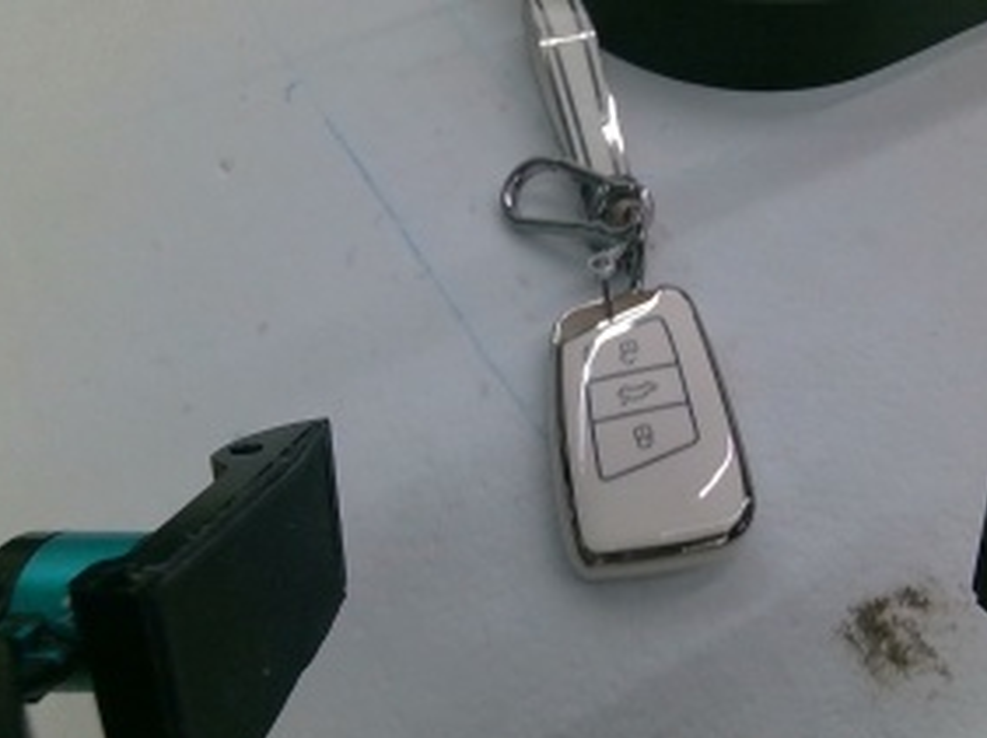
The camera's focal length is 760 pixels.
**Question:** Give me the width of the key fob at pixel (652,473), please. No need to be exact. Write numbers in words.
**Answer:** four centimetres

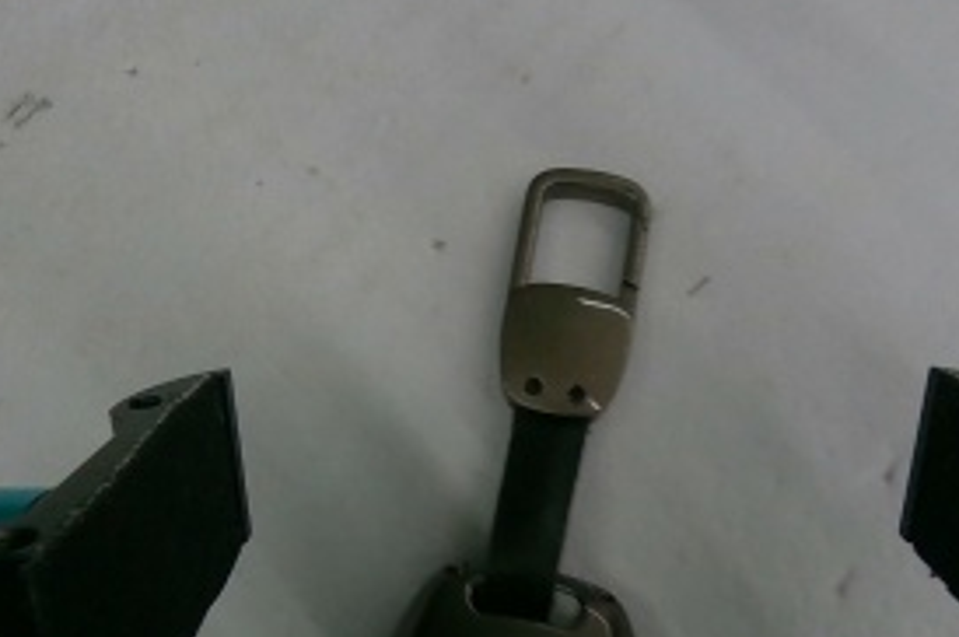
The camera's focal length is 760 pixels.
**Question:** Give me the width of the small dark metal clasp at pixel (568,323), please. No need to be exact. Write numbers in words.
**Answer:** two centimetres

